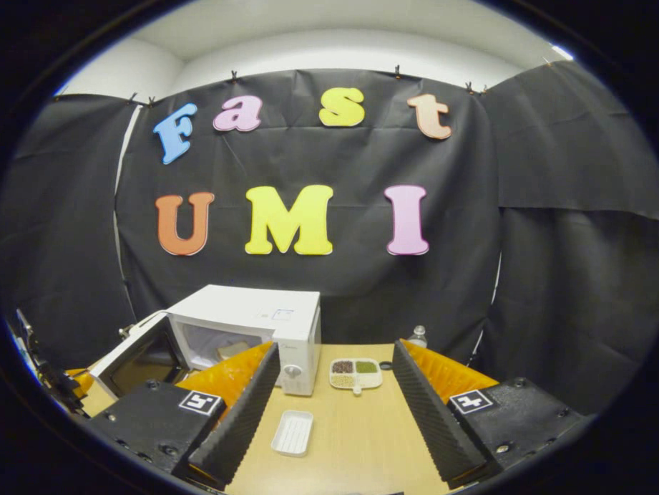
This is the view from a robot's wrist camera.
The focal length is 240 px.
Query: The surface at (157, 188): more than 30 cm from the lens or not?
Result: yes
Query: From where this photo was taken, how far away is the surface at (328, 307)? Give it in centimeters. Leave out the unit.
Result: 86.7
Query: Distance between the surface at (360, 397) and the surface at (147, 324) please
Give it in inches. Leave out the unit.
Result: 23.6
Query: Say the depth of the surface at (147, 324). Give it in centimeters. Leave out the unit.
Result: 41.1
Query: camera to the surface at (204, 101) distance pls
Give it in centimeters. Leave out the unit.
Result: 76.6
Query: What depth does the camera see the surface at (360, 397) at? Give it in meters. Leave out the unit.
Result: 0.489
